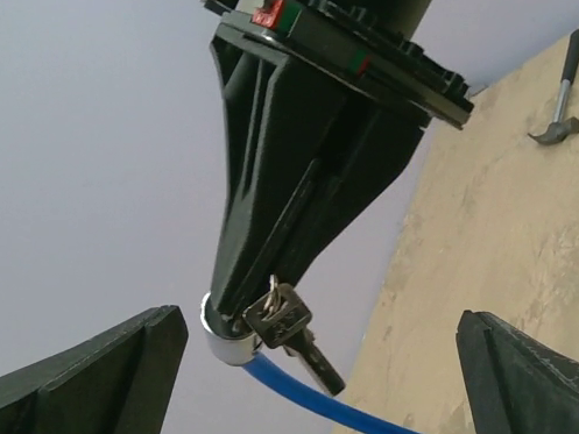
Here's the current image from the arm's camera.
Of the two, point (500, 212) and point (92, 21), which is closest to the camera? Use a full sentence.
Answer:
Comparing point (500, 212) with point (92, 21), the nearer to the camera is point (500, 212).
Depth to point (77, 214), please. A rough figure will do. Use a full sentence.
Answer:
The z-distance from the camera to point (77, 214) is 0.66 metres.
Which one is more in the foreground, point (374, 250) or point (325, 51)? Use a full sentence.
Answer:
Comparing how far point (374, 250) and point (325, 51) are from the camera, the nearer is point (325, 51).
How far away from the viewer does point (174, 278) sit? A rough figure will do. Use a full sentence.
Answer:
Point (174, 278) is at a depth of 0.68 metres.
